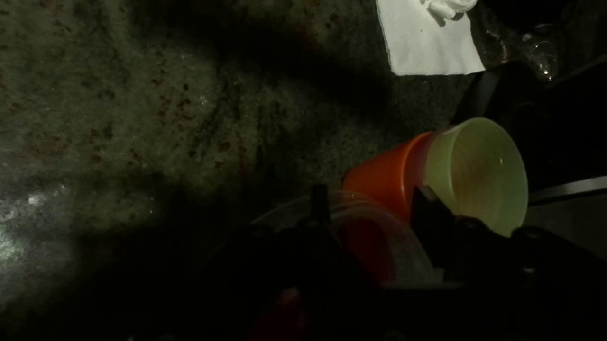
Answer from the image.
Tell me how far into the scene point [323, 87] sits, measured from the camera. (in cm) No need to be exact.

30cm

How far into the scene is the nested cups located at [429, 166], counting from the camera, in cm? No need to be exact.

20cm

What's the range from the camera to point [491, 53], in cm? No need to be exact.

44cm

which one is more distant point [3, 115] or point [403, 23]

Point [403, 23]

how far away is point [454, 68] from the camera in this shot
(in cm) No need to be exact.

40cm

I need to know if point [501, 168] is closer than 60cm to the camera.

Yes

